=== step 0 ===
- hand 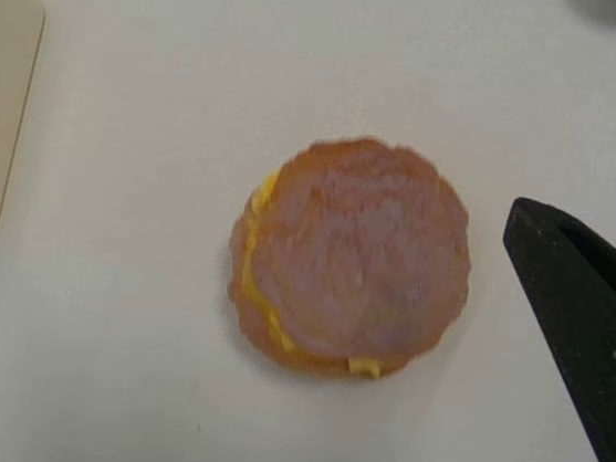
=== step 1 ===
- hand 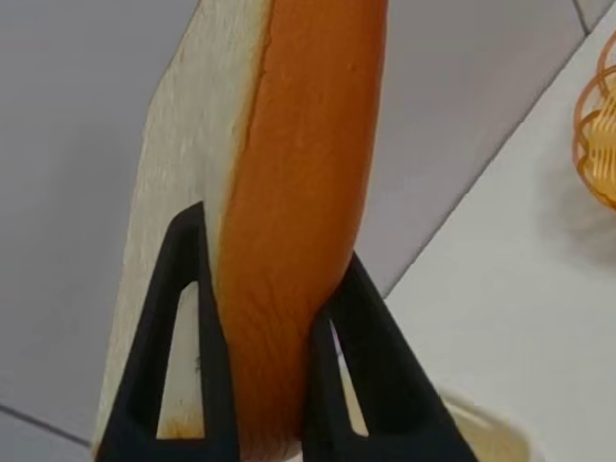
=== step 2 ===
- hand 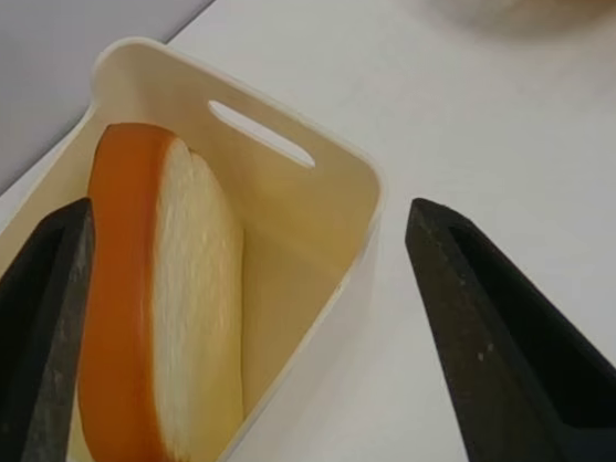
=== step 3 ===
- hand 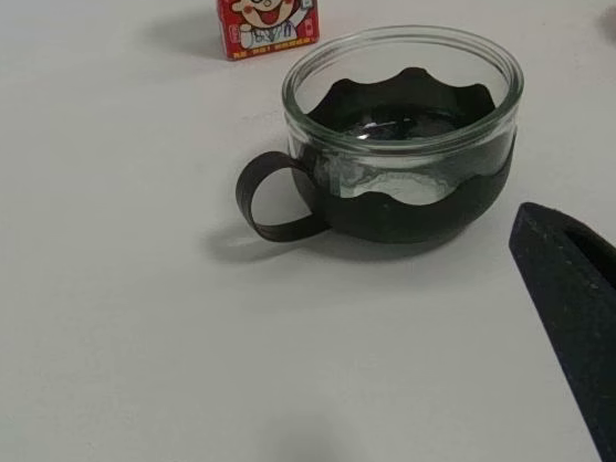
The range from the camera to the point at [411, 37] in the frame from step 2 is three hundred fifty-four millimetres.
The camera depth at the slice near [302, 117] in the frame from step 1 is ninety-five millimetres.
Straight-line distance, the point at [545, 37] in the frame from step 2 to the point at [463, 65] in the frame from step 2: thirty-eight millimetres.
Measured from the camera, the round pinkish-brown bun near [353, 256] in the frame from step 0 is two hundred three millimetres away.
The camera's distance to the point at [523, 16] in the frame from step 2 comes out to three hundred fifty-two millimetres.
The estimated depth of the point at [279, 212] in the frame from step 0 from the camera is two hundred thirteen millimetres.
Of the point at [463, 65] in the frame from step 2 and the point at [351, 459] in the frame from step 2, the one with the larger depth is the point at [463, 65] in the frame from step 2.
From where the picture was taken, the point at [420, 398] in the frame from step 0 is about two hundred forty-eight millimetres away.
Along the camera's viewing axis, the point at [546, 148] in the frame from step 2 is three hundred twenty-nine millimetres out.
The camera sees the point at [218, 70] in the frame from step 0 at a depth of two hundred eighty-one millimetres.
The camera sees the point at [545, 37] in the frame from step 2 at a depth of three hundred forty-seven millimetres.
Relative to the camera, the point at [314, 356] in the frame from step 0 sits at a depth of two hundred fifteen millimetres.
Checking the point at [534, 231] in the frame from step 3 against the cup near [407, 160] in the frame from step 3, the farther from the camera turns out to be the cup near [407, 160] in the frame from step 3.
